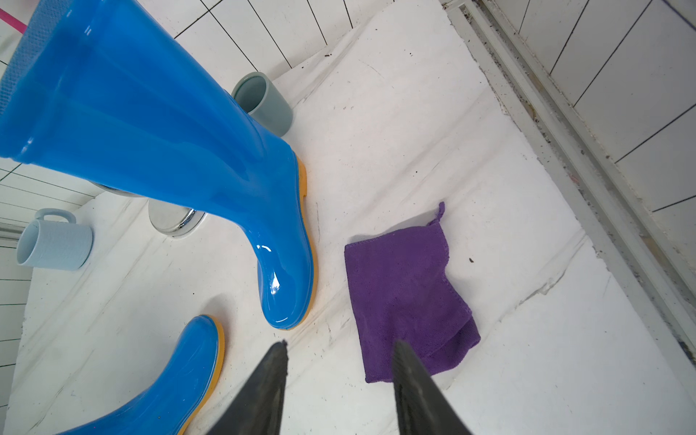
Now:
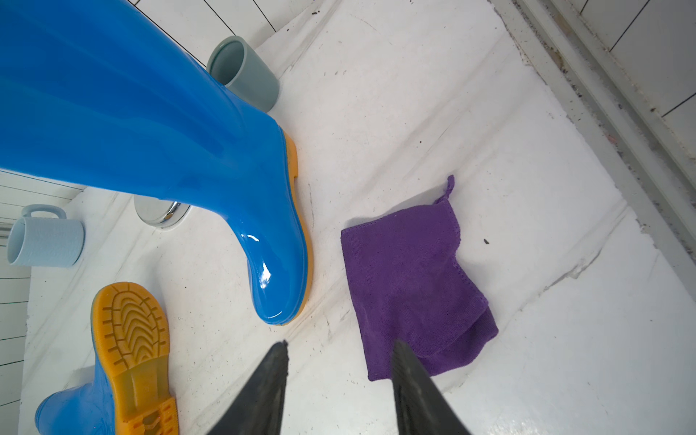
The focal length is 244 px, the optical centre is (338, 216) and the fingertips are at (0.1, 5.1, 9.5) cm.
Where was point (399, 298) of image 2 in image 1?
[396, 306]
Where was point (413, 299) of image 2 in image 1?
[407, 307]
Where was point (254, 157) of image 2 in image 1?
[271, 177]
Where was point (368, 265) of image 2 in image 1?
[368, 277]
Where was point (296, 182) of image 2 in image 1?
[305, 200]
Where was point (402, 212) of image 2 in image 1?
[399, 232]
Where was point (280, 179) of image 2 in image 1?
[292, 197]
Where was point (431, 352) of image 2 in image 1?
[422, 355]
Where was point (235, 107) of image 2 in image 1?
[258, 134]
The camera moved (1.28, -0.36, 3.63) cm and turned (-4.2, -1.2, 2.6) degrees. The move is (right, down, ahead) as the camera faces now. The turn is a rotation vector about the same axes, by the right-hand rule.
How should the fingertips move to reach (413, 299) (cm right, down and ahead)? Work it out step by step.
Match in image 1: (407, 307)
Lens distortion: small
Without the rotation = (407, 307) rotated by (4.2, 1.2, -2.6) degrees = (414, 284)
Shift in y = 284 − 299 = -15 px
Pixels from centre = 284 − 216 = 68 px
Depth = (focal length × move down − pixels from centre × move ahead) / shift = (244 × (-0.36) − 68 × 3.63) / (-15) = (-87.84 − 246.84) / (-15) = -334.68 / (-15) = 22.3 cm
Right of the camera ≈ 6.8 cm
Down from the camera ≈ 7.0 cm
From the fingertips = (right, down, depth) − fingertips = (6.8, 7.0, 22.3) − (0.1, 5.1, 9.5) = (6.7, 1.9, 12.8) cm
Between the fingers? no
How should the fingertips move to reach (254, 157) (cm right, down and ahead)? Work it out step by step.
Match in image 1: (271, 177)
Lens distortion: small
Without the rotation = (271, 177) rotated by (4.2, 1.2, -2.6) degrees = (273, 162)
Shift in x = 273 − 254 = 19 px
Pixels from centre = 273 − 338 = -65 px
Depth = (focal length × move right − pixels from centre × move ahead) / shift = (244 × 1.28 − (-65) × 3.63) / 19 = (312.32 − (-235.95)) / 19 = 548.27 / 19 = 28.9 cm
Right of the camera ≈ -9.9 cm
Down from the camera ≈ -6.6 cm
From the fingertips = (right, down, depth) − fingertips = (-9.9, -6.6, 28.9) − (0.1, 5.1, 9.5) = (-10.0, -11.7, 19.4) cm
Between the fingers? no
